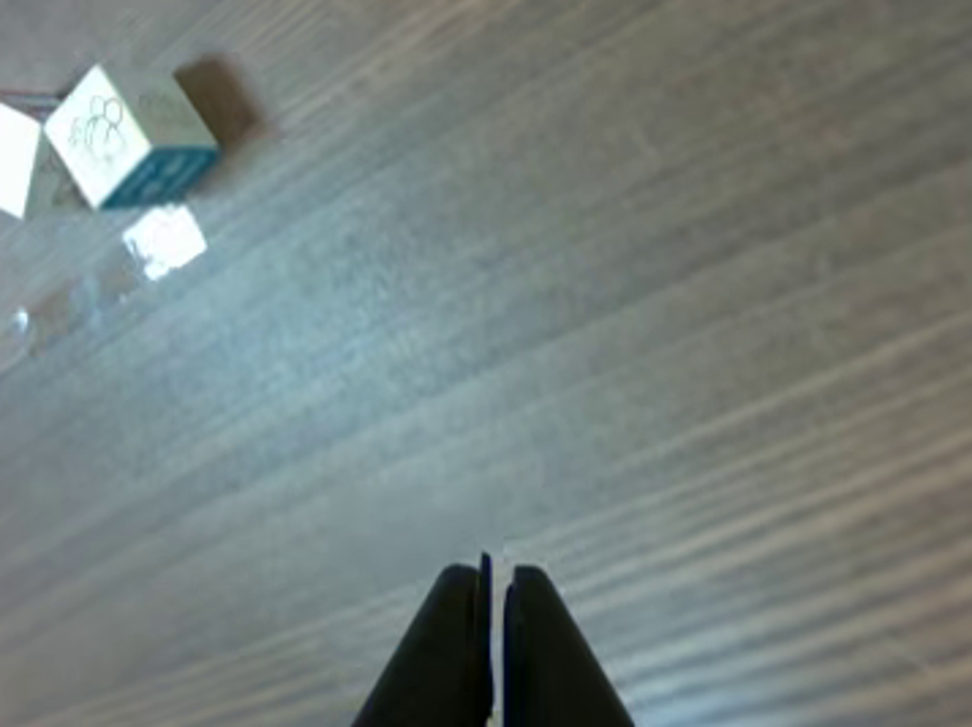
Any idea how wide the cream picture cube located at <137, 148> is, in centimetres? 4.0
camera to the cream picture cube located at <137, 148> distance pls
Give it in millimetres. 244
